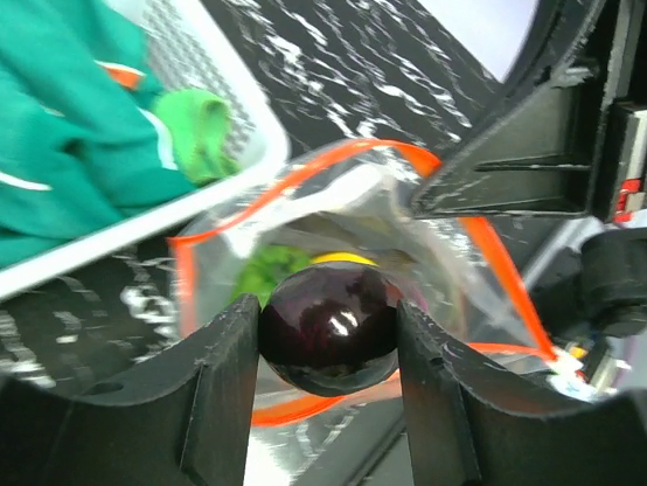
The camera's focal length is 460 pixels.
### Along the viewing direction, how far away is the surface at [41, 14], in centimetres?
29.3 centimetres

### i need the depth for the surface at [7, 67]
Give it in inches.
11.3 inches

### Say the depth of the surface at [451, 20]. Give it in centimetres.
67.5 centimetres

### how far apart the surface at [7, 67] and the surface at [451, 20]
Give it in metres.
0.592 metres

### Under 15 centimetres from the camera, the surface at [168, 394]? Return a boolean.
true

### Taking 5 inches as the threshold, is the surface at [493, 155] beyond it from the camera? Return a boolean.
true

